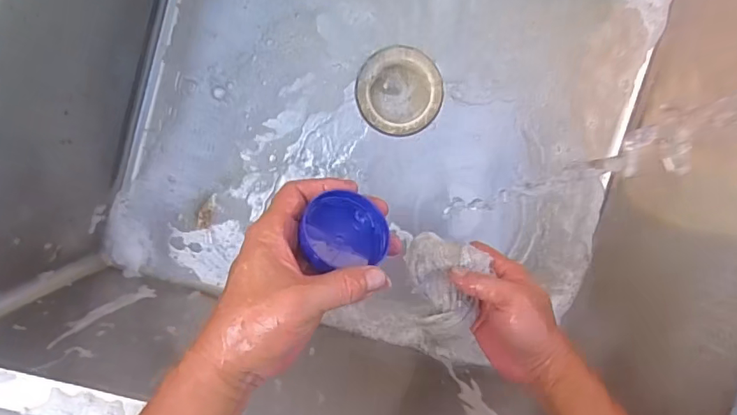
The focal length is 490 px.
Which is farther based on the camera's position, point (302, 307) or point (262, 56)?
point (262, 56)

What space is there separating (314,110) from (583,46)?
34.6 centimetres

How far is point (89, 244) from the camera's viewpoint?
567mm

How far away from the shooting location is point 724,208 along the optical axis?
0.459 m

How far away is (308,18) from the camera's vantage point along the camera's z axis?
601mm

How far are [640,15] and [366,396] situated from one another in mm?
553

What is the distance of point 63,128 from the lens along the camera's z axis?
0.454m

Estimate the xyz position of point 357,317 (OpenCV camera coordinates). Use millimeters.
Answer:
(-14, 142, 634)

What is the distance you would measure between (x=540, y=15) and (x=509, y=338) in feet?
1.341

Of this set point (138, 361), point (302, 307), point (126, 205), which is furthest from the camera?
point (126, 205)

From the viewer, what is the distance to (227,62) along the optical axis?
597mm

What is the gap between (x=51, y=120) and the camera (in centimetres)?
43.1

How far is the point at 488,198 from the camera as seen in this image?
2.110ft

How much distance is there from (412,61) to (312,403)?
413 mm

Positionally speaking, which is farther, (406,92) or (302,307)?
(406,92)

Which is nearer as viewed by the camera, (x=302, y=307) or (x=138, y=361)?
(x=302, y=307)

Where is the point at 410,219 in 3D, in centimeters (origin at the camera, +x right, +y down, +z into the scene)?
(5.5, 1.5, 64.2)

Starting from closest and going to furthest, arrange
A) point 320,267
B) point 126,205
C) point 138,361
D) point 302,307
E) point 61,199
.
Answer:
point 302,307 → point 320,267 → point 138,361 → point 61,199 → point 126,205

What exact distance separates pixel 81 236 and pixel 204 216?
136 millimetres

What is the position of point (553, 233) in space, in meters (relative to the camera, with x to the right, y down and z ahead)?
(0.241, 0.034, 0.643)

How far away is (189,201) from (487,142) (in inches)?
15.13

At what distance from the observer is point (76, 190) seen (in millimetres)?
510

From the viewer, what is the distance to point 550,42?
0.617 m
